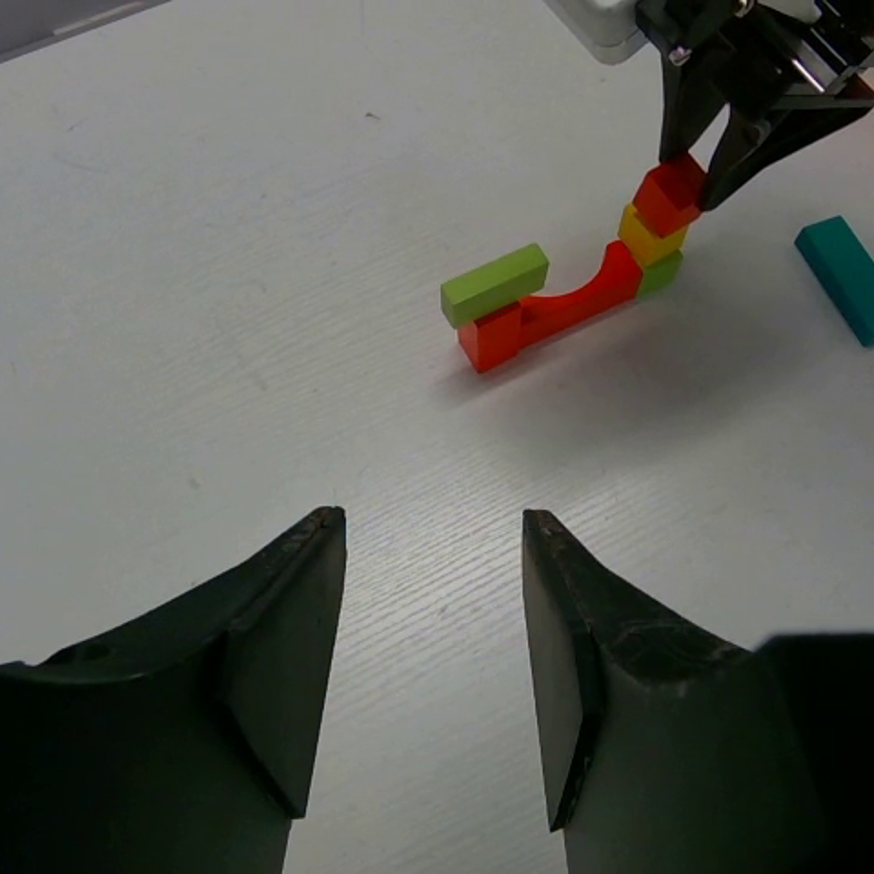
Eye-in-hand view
Is the lime-green block @ (472, 295) too wide to grasp if the fingers open to 10 mm?
Yep.
Going by the image alone, is the yellow cube @ (649, 250) on the right or the left of the lime-green block @ (472, 295)?
right
